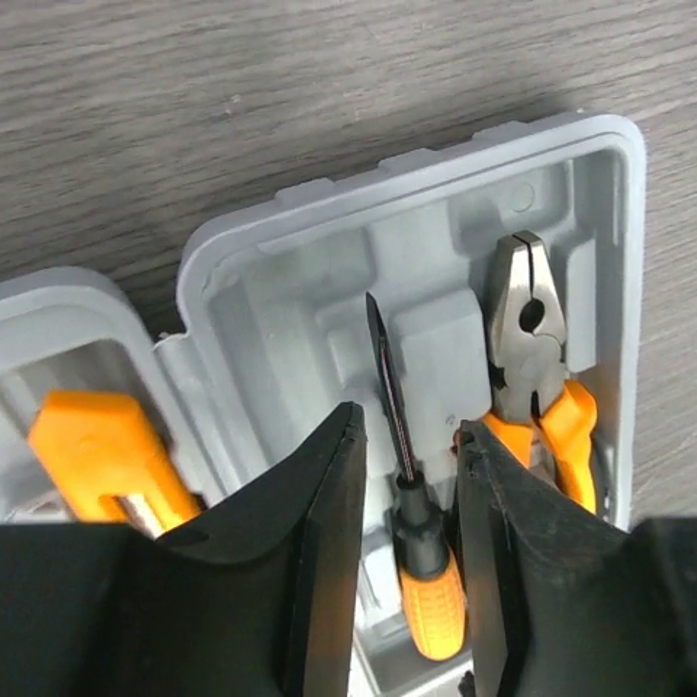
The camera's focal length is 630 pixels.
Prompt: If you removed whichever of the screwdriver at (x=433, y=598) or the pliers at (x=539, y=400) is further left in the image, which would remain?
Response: The pliers.

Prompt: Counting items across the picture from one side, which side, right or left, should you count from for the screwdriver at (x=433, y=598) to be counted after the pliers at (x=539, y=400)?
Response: Right.

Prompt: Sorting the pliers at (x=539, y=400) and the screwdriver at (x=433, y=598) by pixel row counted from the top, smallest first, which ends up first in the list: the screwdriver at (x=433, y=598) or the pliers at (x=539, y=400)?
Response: The pliers.

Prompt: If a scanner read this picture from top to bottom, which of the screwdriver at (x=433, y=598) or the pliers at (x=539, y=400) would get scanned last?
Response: The screwdriver.

